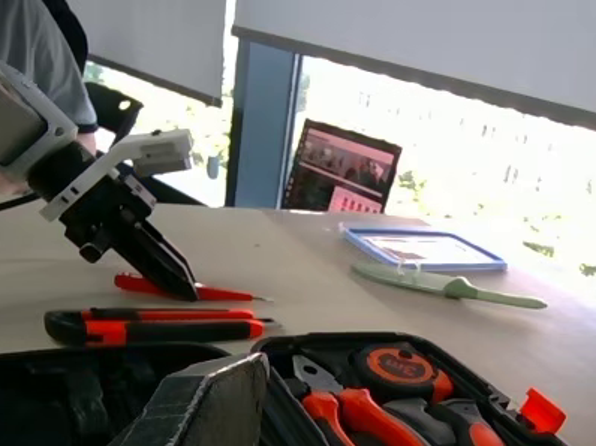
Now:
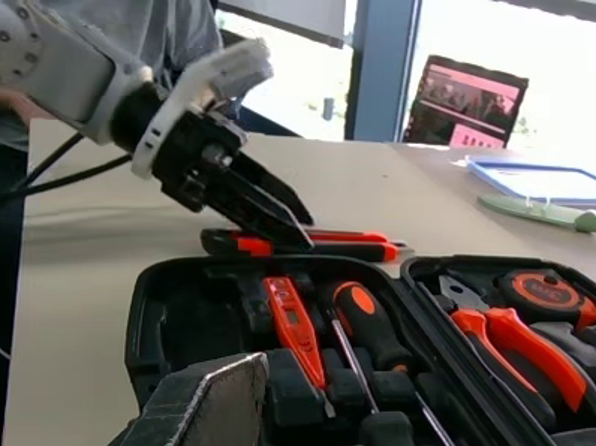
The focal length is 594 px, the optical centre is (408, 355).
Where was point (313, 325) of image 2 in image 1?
hidden
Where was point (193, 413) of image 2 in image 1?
on the gripper
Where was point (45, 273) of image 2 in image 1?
out of view
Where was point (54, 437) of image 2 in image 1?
out of view
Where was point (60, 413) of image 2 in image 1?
out of view
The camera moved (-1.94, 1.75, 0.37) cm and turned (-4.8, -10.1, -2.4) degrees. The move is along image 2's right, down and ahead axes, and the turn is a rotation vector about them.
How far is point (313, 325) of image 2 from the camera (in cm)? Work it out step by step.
Match in image 1: hidden, so can't triangulate
Depth by eye ≈ 31.1 cm
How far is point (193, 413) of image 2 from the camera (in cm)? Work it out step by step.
Match in image 1: it moves with the camera, so can't triangulate
Depth by eye ≈ 7.0 cm
